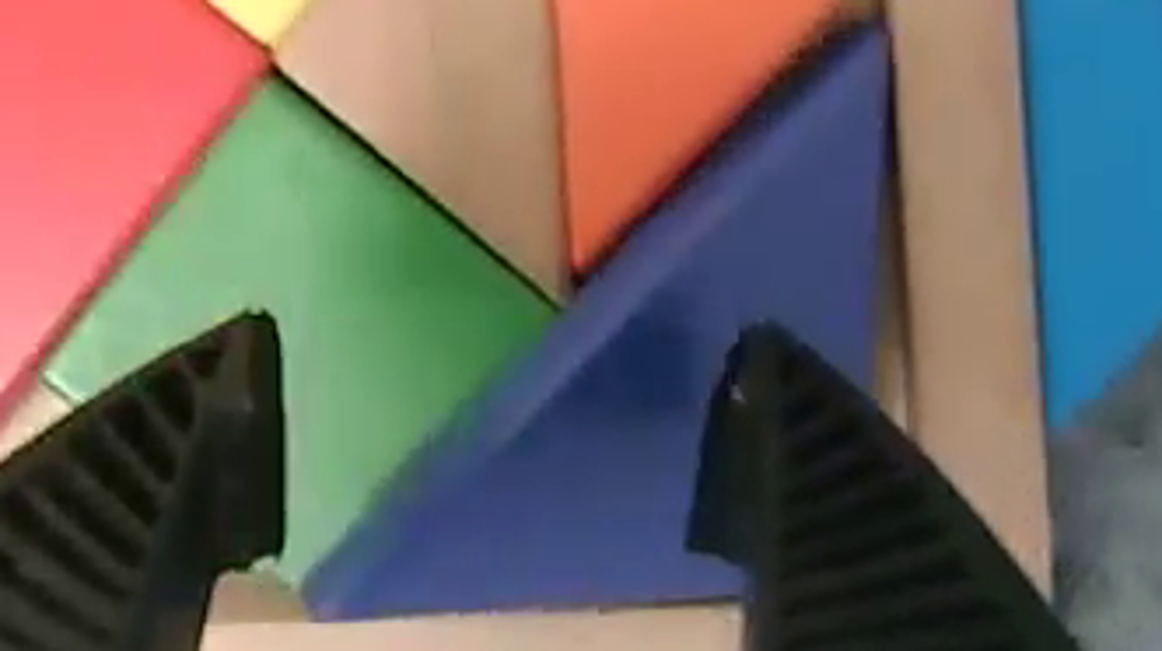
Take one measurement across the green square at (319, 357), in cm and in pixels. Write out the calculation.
Actual size ≈ 3.4 cm
Edges: (152, 224), (426, 442)
Size in pixels = √((426 − 152)² + (442 − 224)²) = 350 px
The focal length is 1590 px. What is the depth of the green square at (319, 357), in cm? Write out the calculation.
Distance = focal length × actual size ÷ size in pixels = 1590 × 3.4 ÷ 350 = 15.4 cm
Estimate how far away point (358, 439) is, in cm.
15.3
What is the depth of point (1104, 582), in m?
0.146
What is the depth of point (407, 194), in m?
0.149
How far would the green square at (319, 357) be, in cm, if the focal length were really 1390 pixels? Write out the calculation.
Distance = focal length × actual size ÷ size in pixels = 1390 × 3.4 ÷ 350 = 13.5 cm
